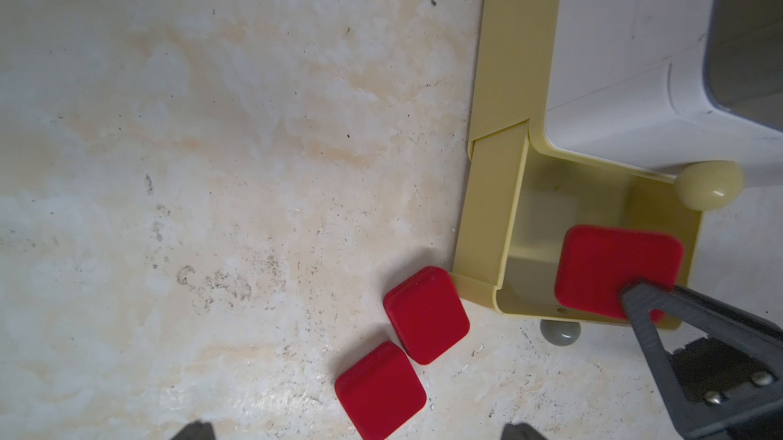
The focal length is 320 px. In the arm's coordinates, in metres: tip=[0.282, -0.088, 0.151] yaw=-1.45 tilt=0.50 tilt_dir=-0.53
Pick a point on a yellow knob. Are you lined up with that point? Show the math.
Yellow knob: at (708, 184)
Going straight down, the gripper lands at: (286, 311)
Error right in the picture ≈ 0.228 m
Error up in the picture ≈ 0.080 m
Picture right, in the arm's axes = (cos(yaw), sin(yaw)) = (cos(-1.45), sin(-1.45)) = (0.121, -0.993)
Picture up, in the arm's axes = (-sin(yaw), cos(yaw)) = (0.993, 0.121)
Move = error right × picture right + error up × picture up = 0.228 × (0.121, -0.993) + 0.080 × (0.993, 0.121) = (0.107, -0.217) m
New position = tip + move = (0.282, -0.088) + (0.107, -0.217) = (0.389, -0.305) m
Length of the move = √(0.107² + (-0.217)²) = 0.242 m
Lined up (within 0.02 m)? 0.242 ≥ 0.02, so no
